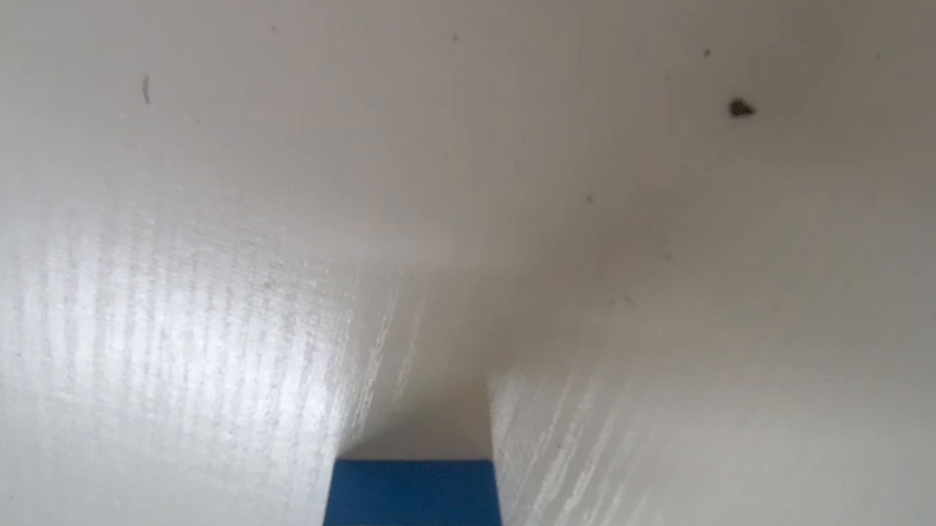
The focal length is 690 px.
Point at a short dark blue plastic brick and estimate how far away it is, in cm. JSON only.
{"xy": [385, 492], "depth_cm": 12.4}
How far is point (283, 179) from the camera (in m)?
0.11
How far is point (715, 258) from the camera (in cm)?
11.9
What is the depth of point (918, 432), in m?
0.13
